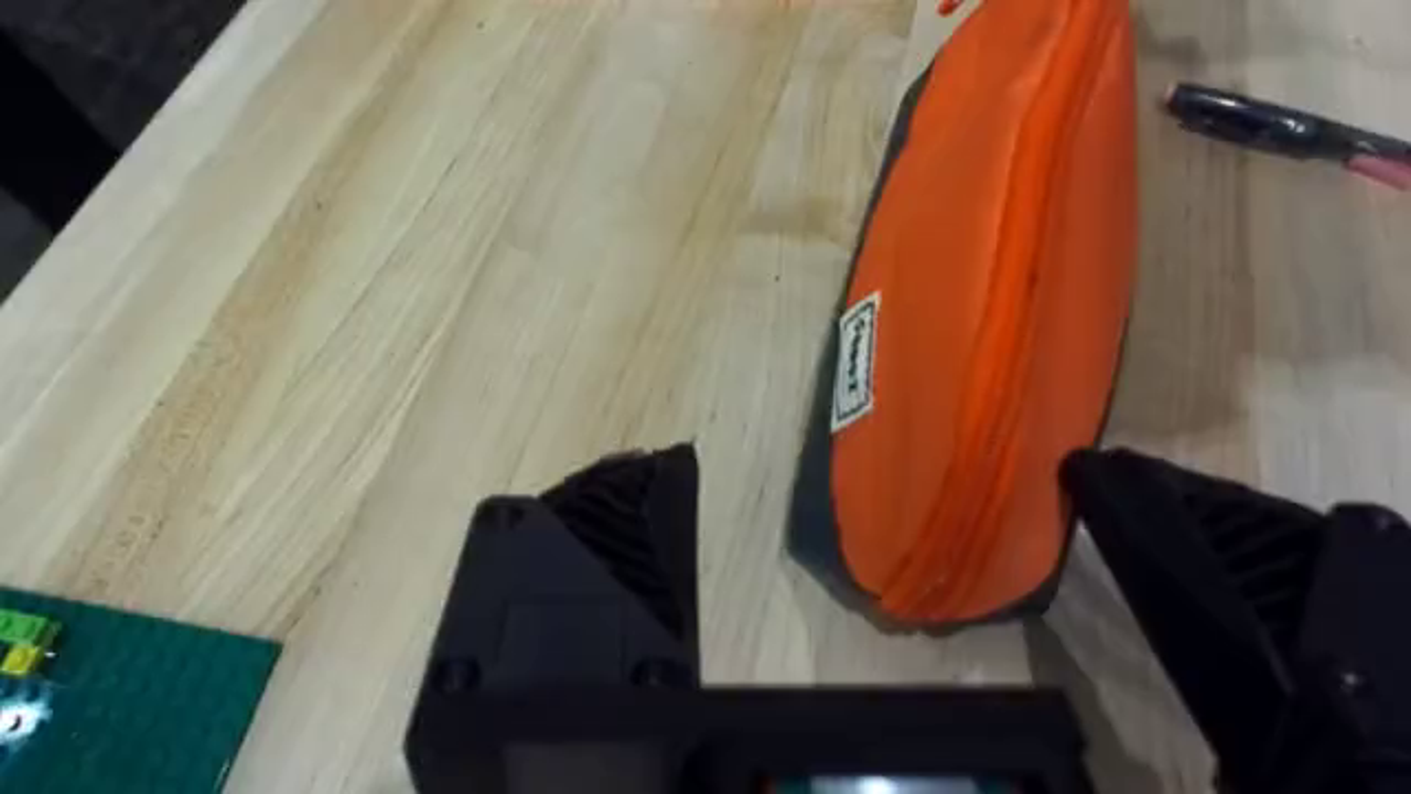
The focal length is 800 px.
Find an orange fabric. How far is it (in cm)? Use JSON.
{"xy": [997, 256], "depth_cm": 18.0}
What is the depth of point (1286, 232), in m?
0.291
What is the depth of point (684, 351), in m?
0.283
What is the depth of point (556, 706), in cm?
10.3
